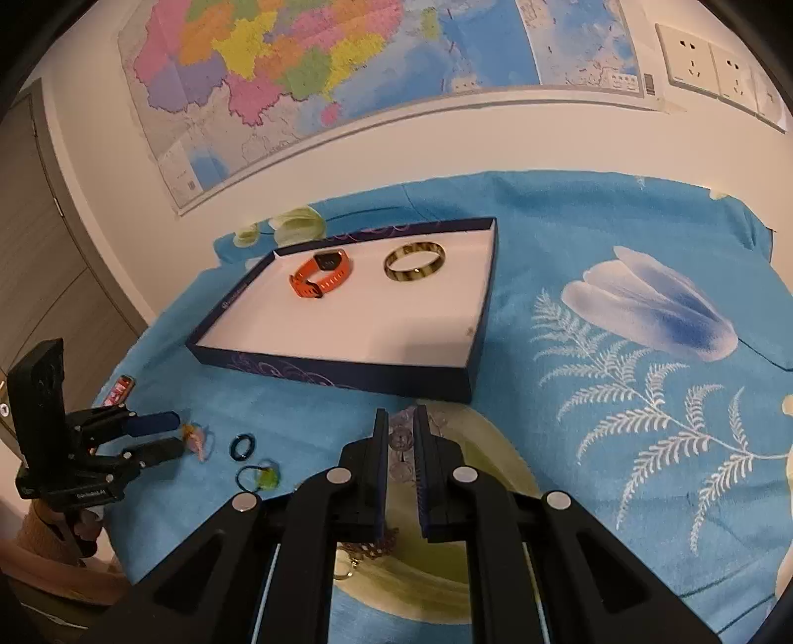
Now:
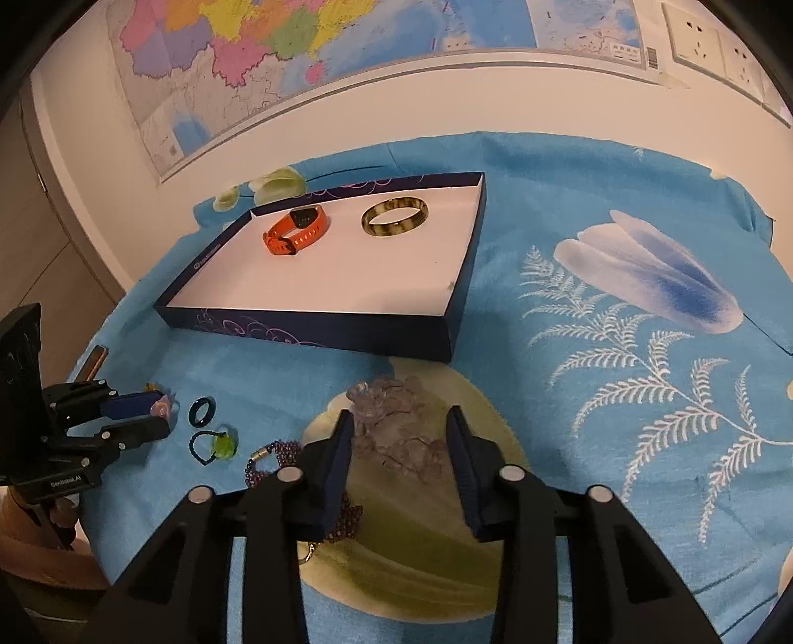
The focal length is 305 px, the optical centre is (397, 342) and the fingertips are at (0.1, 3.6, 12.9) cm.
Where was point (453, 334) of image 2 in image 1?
[472, 378]
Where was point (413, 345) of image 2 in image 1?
[438, 389]
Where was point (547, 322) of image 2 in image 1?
[555, 363]
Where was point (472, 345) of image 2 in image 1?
[489, 386]
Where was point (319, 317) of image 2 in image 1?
[351, 364]
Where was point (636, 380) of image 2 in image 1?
[633, 411]
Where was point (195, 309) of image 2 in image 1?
[229, 350]
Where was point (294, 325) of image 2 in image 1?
[330, 371]
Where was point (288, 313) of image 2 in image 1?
[322, 360]
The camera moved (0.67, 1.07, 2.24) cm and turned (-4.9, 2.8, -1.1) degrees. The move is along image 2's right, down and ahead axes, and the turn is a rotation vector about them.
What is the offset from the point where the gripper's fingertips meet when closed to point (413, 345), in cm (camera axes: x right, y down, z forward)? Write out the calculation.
In image 1: (438, 389)
Lens distortion: small
Without the rotation = (438, 389) rotated by (4.9, -2.8, 1.1) degrees = (422, 363)
Disparity in y = 363 - 345 = 18 px
Pixels from centre = 363 - 342 = 21 px
Depth = (focal length * move down - pixels from centre * move ahead) / disparity = (305 * 1.07 - 21 * 2.24) / 18 = (326.35 - 47.04) / 18 = 279.31 / 18 = 15.5 cm
Right of the camera = (x - centre x) * depth / focal length = (413 - 397) * 15.5 / 305 = 0.8 cm
Down from the camera = (y - centre y) * depth / focal length = (345 - 342) * 15.5 / 305 = 0.2 cm
From the fingertips = (right, down, depth) - fingertips = (0.8, 0.2, 15.5) - (0.1, 3.6, 12.9) = (0.7, -3.4, 2.6) cm
Between the fingers? no
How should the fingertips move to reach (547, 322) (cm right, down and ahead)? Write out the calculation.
In image 1: (555, 363)
Lens distortion: too large to triangulate
Depth: about 15.1 cm
Right of the camera: about 8.2 cm
Down from the camera: about -1.1 cm
From the fingertips = (right, down, depth) - fingertips = (8.2, -1.1, 15.1) - (0.1, 3.6, 12.9) = (8.1, -4.7, 2.2) cm
Between the fingers? no
